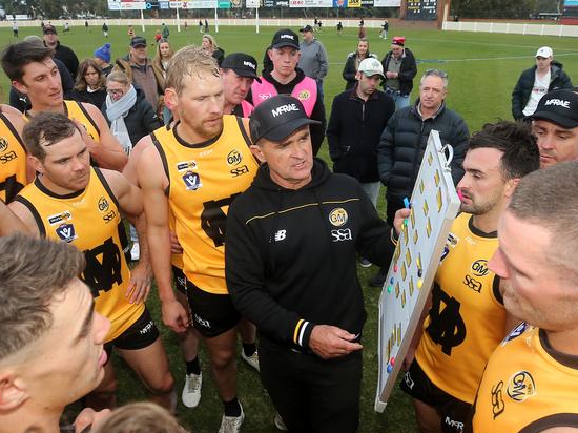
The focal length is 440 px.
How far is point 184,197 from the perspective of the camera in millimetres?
3091

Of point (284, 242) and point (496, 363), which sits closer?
point (496, 363)

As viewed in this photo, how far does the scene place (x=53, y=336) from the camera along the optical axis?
1335 mm

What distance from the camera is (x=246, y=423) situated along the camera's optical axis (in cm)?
378

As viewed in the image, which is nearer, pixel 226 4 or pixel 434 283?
pixel 434 283

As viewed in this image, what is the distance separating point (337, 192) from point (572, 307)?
1517mm

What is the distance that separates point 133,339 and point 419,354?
6.49 ft

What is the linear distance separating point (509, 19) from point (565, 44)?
23738mm

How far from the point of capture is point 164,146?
3.11 meters

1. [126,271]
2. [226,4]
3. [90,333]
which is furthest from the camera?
[226,4]

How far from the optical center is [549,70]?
26.8 feet

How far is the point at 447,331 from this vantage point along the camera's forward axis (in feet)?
8.65

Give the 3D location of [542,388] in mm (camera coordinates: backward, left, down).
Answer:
(-1381, -817, 553)

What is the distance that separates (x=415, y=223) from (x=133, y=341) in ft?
6.97

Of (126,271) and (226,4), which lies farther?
(226,4)

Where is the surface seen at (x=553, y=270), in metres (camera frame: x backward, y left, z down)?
(-1.29, -0.80, 0.16)

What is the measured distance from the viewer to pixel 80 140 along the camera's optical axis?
3.01 m

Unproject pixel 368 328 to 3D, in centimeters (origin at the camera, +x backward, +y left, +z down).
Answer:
(-488, -89, 125)

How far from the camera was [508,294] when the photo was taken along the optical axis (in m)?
1.55

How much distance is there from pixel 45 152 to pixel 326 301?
2.00 m

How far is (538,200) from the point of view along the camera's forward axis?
1.34 meters

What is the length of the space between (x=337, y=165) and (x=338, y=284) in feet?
12.5

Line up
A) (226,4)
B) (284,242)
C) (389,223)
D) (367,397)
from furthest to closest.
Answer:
(226,4)
(389,223)
(367,397)
(284,242)
